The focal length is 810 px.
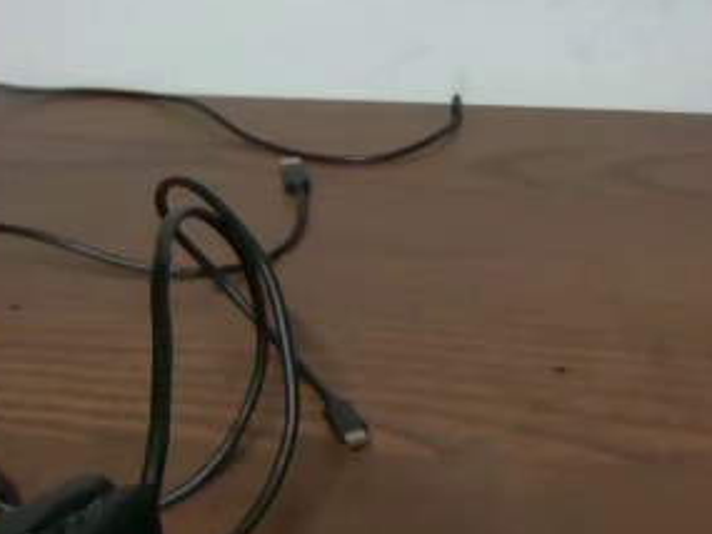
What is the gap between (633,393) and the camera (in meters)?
0.341

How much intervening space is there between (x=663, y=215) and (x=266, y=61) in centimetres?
32.7

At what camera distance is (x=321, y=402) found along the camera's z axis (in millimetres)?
360

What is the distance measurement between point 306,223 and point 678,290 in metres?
0.215

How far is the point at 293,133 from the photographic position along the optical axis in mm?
591

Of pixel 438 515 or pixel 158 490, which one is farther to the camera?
pixel 158 490

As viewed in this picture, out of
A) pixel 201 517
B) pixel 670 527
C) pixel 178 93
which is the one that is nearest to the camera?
pixel 670 527

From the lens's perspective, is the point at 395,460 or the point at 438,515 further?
the point at 395,460

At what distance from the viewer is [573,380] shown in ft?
1.153

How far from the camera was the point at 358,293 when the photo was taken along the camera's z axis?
0.424 metres

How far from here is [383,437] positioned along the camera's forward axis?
0.337 meters

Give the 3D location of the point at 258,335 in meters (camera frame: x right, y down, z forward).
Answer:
(-0.043, 0.032, 0.401)

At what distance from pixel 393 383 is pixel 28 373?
16.0cm

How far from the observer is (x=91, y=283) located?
452mm

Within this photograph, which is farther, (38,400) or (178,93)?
(178,93)

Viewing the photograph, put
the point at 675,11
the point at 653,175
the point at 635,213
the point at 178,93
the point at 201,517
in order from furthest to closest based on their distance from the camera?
the point at 178,93 > the point at 675,11 > the point at 653,175 > the point at 635,213 > the point at 201,517

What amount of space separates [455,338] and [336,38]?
12.22 inches

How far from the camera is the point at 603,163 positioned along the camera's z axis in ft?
1.705

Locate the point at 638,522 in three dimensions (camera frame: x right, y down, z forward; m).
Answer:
(0.103, 0.094, 0.286)

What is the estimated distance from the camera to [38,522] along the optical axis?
8.5cm

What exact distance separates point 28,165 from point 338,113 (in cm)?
20.4

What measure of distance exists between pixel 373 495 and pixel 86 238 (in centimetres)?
25.4

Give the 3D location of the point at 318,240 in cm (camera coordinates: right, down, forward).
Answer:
(-1.9, -1.5, 46.9)
